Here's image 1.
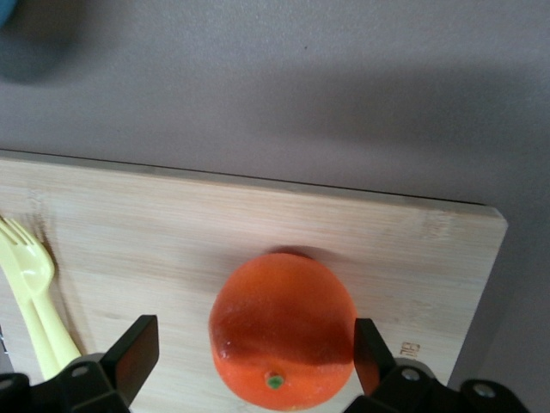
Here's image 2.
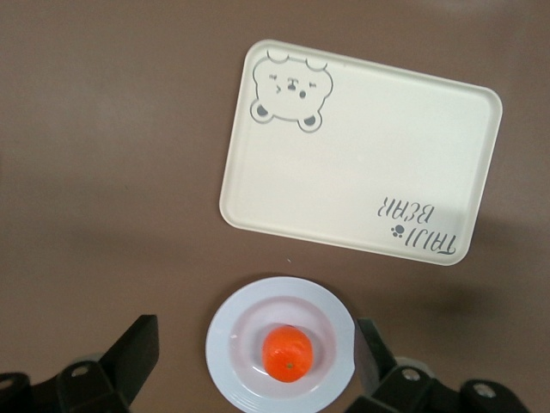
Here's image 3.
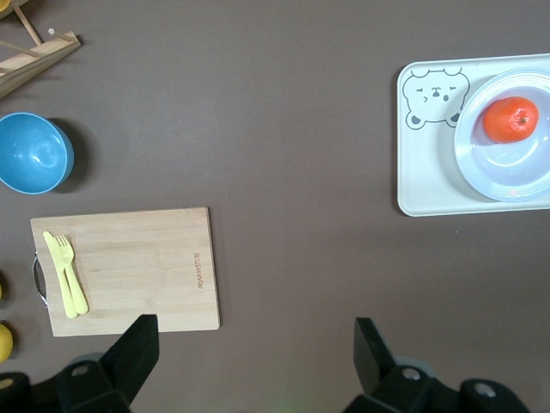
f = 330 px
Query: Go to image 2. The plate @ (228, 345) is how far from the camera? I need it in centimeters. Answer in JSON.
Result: {"estimate_cm": 48.8}
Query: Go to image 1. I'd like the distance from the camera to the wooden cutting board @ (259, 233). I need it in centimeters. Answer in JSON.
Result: {"estimate_cm": 18.3}
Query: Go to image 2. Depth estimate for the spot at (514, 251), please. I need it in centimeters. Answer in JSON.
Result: {"estimate_cm": 51.2}
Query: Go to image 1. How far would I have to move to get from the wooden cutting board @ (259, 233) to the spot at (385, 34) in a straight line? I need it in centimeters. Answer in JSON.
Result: {"estimate_cm": 11.4}
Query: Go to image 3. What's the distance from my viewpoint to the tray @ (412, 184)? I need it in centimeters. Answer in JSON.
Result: {"estimate_cm": 59.8}
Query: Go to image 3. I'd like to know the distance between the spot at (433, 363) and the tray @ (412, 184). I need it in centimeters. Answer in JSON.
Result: {"estimate_cm": 36.2}
